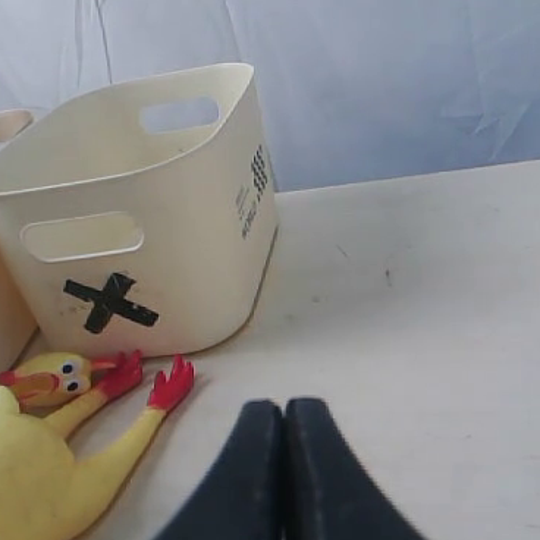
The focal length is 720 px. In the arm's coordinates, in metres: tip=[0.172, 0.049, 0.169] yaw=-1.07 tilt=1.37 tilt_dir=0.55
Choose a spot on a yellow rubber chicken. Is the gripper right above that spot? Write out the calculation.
Yellow rubber chicken: pixel (8, 495)
Going straight down, the gripper lands: below the picture
Gap right in the picture ≈ -0.161 m
Gap up in the picture ≈ 0.143 m
Picture right, in the arm's axes = (cos(yaw), sin(yaw)) = (cos(-1.07), sin(-1.07)) = (0.480, -0.877)
Picture up, in the arm's axes = (-sin(yaw), cos(yaw)) = (0.877, 0.480)
Move = gap right × picture right + gap up × picture up = -0.161 × (0.480, -0.877) + 0.143 × (0.877, 0.480) = (0.048, 0.210) m
New position = tip + move = (0.172, 0.049) + (0.048, 0.210) = (0.220, 0.259) m
Distance to move = √(0.048² + 0.210²) = 0.215 m
Lined up (within 0.02 m)? 0.215 ≥ 0.02, so no
